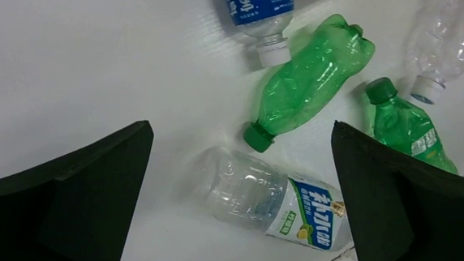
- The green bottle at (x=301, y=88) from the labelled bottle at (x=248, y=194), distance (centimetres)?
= 11.4
